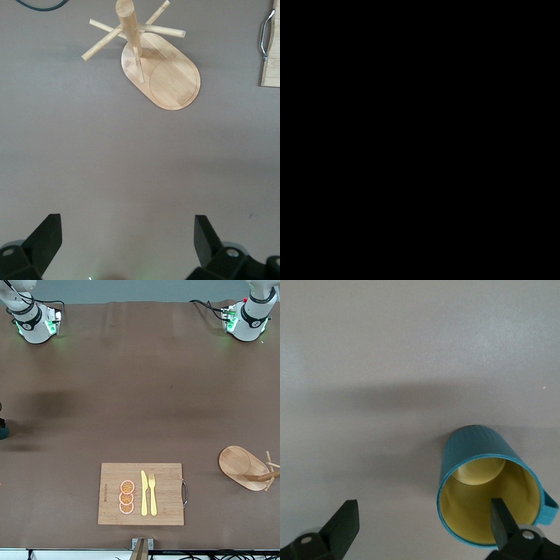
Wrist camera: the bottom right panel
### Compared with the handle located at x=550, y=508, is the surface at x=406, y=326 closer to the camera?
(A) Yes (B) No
B

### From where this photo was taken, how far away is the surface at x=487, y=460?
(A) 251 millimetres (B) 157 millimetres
A

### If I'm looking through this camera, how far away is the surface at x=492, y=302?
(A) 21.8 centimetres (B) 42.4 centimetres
A

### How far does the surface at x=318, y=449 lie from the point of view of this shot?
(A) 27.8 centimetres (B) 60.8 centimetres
A

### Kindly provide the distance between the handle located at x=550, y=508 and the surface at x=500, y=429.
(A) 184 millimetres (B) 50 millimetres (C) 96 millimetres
C

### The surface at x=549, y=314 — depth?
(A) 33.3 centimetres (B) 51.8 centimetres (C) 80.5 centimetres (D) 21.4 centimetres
D

